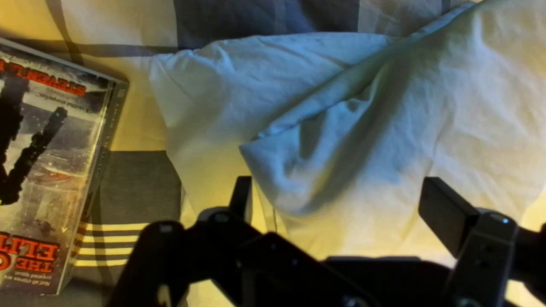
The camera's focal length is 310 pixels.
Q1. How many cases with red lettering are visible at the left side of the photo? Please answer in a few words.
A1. One case.

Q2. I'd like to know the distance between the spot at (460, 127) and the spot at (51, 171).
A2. 273 mm

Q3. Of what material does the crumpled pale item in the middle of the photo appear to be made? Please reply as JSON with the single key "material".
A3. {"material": "fabric"}

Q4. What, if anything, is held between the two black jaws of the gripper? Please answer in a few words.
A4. Nothing is held.

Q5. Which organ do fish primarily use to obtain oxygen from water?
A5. Fish primarily use their gills to obtain oxygen from water.

